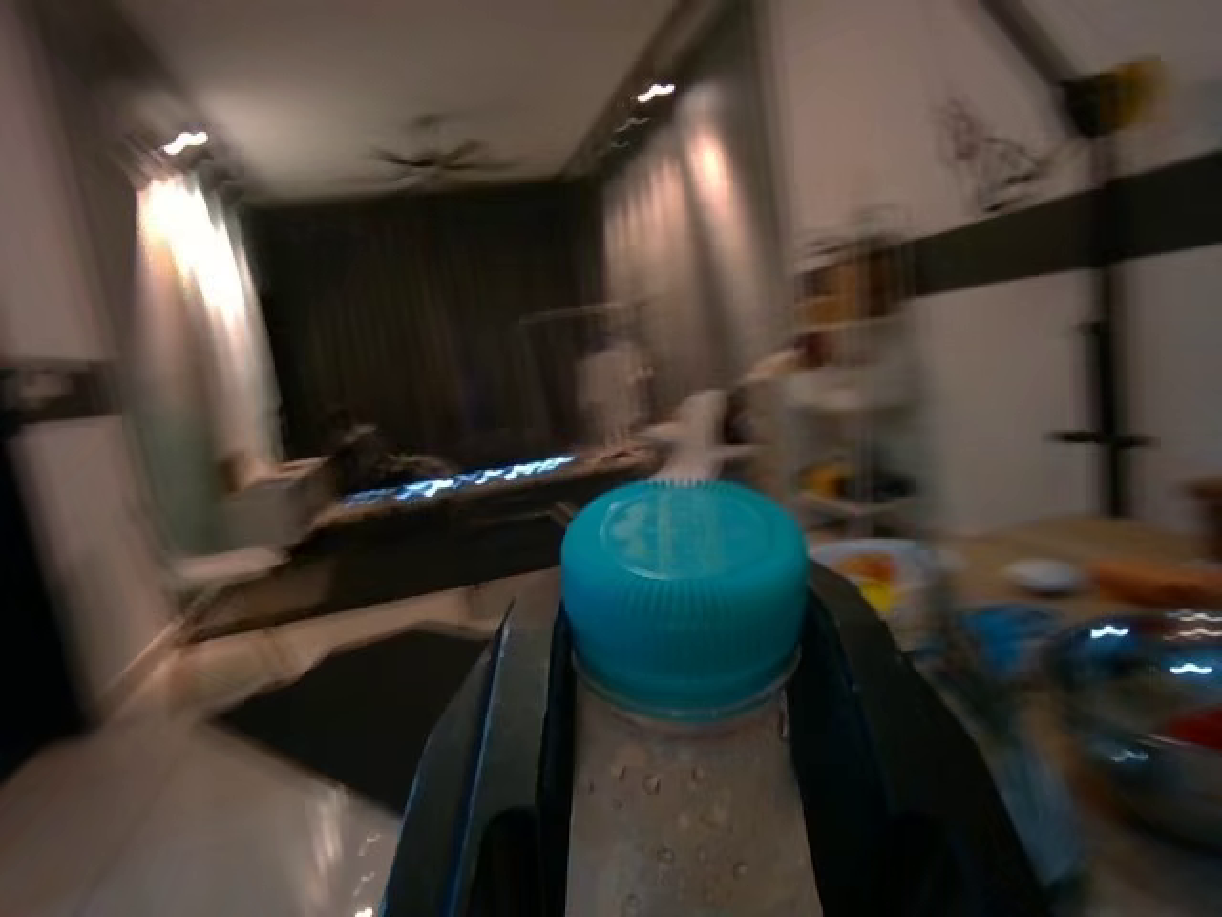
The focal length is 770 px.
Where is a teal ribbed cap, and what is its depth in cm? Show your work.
Pixel: (680, 574)
Edges: (564, 599), (804, 599)
Span in the image = 804 − 564 = 240 px
Actual span ≈ 2.5 cm
Depth = focal length × actual span / span in the image = 770 × 2.5 / 240 = 8.0 cm
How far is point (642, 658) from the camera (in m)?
0.08
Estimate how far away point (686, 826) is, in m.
0.09
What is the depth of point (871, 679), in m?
0.07
